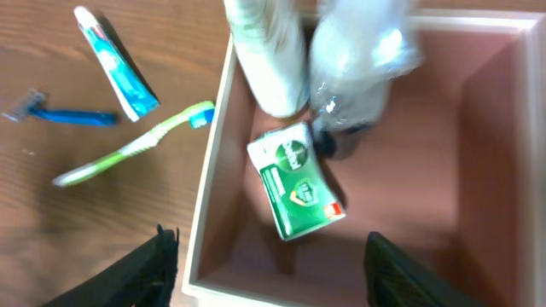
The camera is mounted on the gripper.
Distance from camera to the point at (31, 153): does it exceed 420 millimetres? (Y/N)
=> N
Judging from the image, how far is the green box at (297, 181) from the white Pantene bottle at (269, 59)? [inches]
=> Roughly 4 inches.
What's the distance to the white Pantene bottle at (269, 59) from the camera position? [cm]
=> About 14 centimetres from the camera.
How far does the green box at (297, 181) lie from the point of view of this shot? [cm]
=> Looks like 23 centimetres.
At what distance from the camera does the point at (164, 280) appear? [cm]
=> 8 centimetres or so.
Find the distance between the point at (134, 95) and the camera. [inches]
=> Approximately 12 inches.
